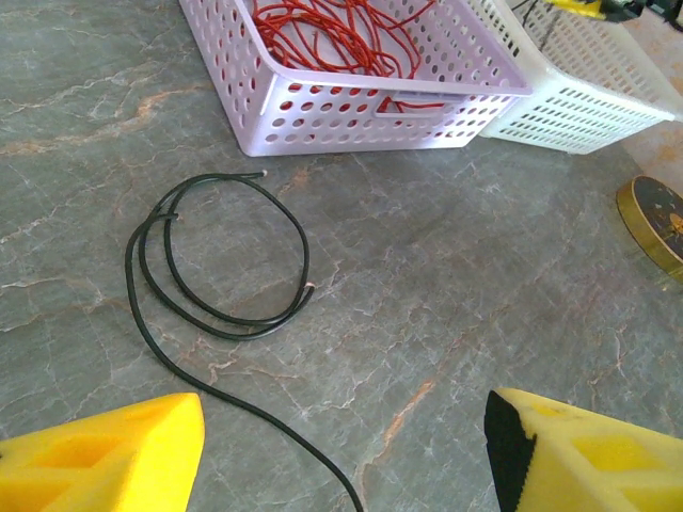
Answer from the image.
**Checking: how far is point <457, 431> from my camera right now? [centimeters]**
25.6 cm

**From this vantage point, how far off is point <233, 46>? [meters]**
0.264 m

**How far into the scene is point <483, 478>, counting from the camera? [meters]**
0.248 m

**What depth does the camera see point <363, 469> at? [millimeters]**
221 mm

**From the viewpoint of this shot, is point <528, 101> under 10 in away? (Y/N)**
N

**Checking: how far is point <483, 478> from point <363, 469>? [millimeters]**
81 mm

